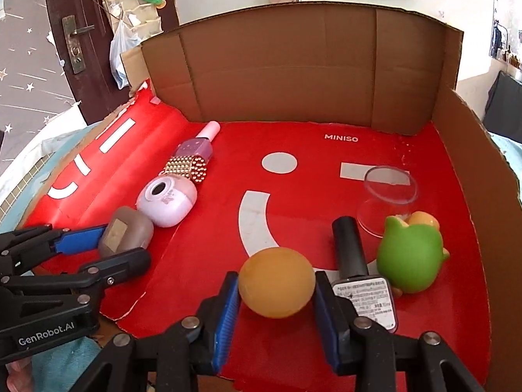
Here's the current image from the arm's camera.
Measured from the camera, is the orange ball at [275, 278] closer or farther than the box at [340, 63]?
Closer.
If someone slid the box at [340, 63] over to the orange ball, would it travel up or down in the frame?
Down.
Taking the green toy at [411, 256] as reference, does the orange ball lie to the right or left of it in the picture?
Left.
Is a finger opening of 80 millimetres wide enough for the orange ball? Reply YES or NO.
YES.
To head to the green toy, should the box at [340, 63] move down or up in the image?
Down.
Right or left? Which way must the box at [340, 63] be moved for it to appear horizontally centred in the photo?
Left.
Does moving the box at [340, 63] to where the green toy is mean moving it farther from the camera or closer to the camera?
Closer.
